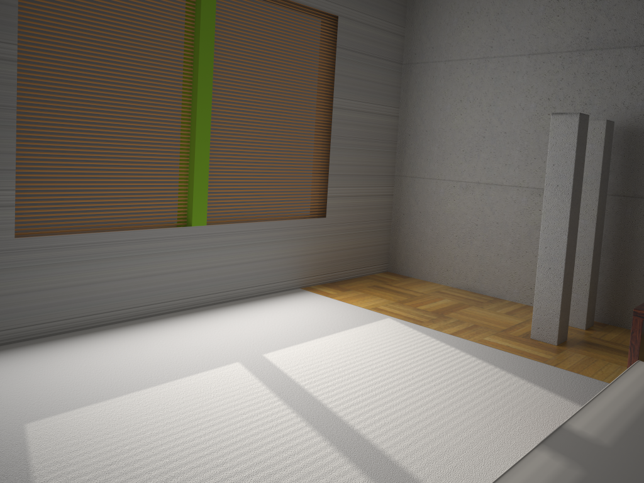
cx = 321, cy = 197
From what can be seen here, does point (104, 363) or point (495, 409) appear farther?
point (104, 363)

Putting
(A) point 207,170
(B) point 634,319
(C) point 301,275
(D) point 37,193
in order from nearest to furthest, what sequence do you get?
(B) point 634,319
(D) point 37,193
(A) point 207,170
(C) point 301,275

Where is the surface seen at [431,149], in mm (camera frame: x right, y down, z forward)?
(1156, -502, 5854)

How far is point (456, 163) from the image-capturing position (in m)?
5.66

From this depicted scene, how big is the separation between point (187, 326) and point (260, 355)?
29.4 inches

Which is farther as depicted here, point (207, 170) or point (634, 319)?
point (207, 170)

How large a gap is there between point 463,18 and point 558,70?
1144 mm

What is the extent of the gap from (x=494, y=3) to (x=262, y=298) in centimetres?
354

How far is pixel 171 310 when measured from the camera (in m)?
4.27

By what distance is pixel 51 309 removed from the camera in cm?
361

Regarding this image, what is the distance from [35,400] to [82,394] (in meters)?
0.21

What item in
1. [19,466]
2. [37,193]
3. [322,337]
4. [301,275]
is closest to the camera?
[19,466]

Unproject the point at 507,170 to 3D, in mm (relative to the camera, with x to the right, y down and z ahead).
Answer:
(1765, -250, 5281)

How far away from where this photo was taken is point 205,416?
8.84ft

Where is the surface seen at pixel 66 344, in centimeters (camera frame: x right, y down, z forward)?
(-161, 93, 350)

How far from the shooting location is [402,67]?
609 cm

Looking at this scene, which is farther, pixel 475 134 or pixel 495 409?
pixel 475 134

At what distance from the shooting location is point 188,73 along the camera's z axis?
433 cm

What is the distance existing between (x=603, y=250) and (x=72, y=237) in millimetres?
4168

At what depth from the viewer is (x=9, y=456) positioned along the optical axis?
7.40ft

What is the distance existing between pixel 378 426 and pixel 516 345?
1.73 metres

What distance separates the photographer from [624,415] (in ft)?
5.90

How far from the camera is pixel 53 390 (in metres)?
2.87
